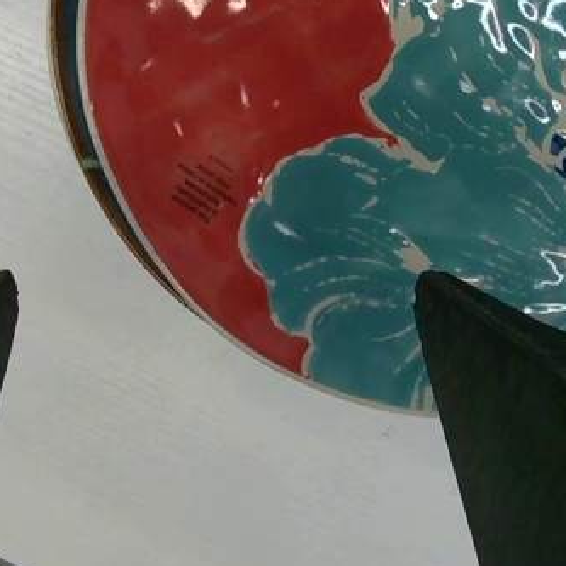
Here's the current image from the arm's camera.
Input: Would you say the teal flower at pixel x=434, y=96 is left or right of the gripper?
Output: The teal flower at pixel x=434, y=96? right.
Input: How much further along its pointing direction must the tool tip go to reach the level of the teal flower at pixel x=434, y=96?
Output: Something like 6.4 centimeters.
